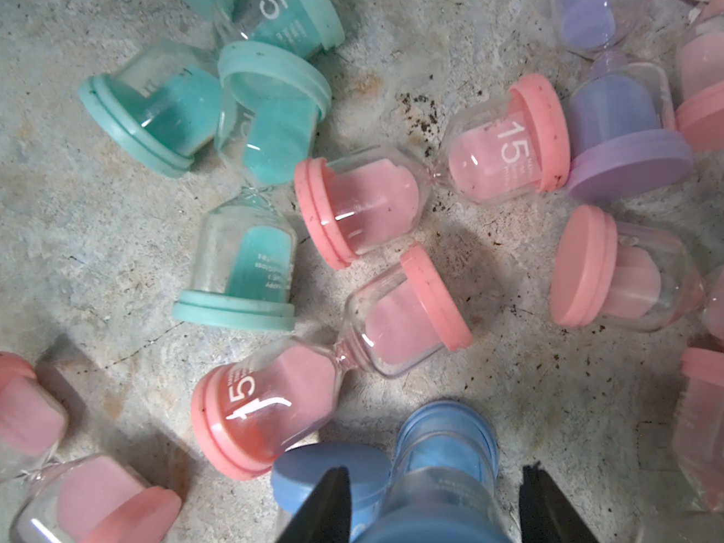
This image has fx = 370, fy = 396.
The distance of the desk near [7, 211] from point [332, 271] is about 16.6 centimetres.
In camera coordinates, the desk near [7, 211] has a depth of 21.8 centimetres.
Point [275, 131] is at a depth of 16.2 centimetres.
The image puts point [67, 24] at a depth of 22.2 centimetres.
